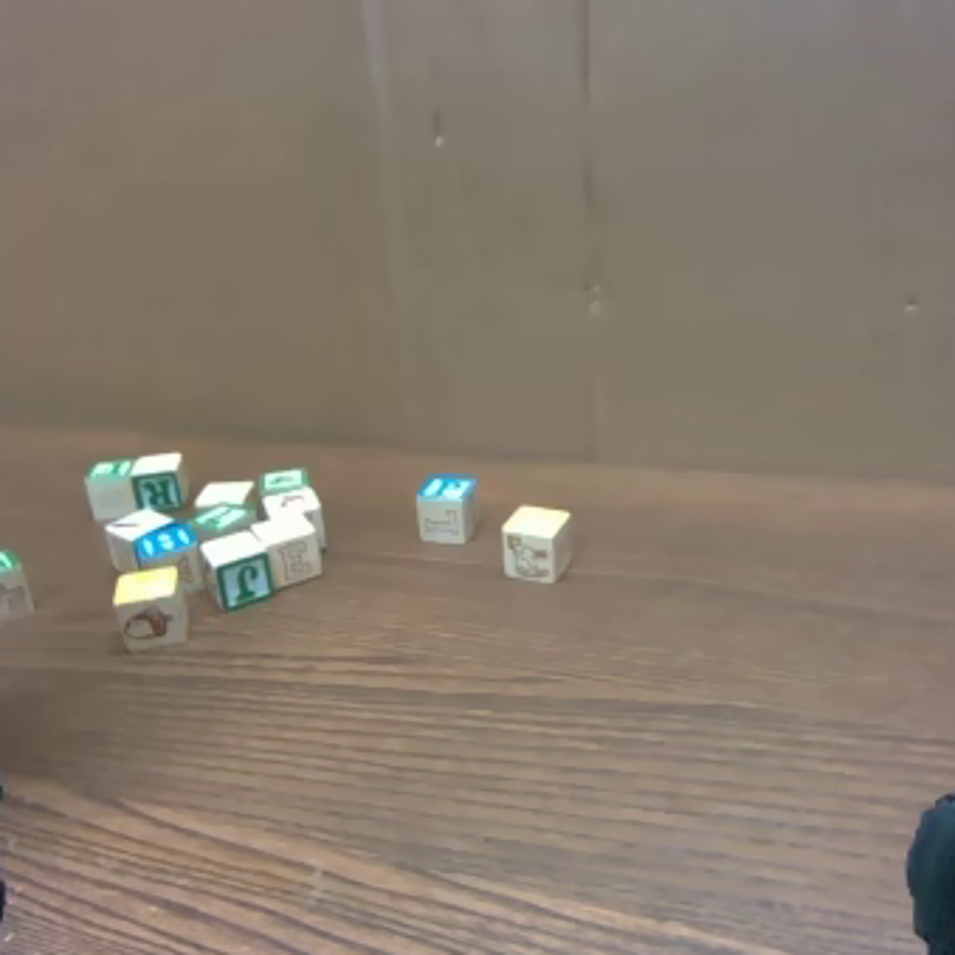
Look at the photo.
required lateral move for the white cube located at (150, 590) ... left
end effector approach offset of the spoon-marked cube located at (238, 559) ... 36.4 cm
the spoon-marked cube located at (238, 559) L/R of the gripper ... left
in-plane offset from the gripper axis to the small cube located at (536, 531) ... 3.0 cm right / 14.6 cm down
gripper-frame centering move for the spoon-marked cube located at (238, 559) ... 13.1 cm left / 16.1 cm down
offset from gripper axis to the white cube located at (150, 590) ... 16.9 cm left / 16.2 cm down
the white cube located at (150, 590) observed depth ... 46.6 cm
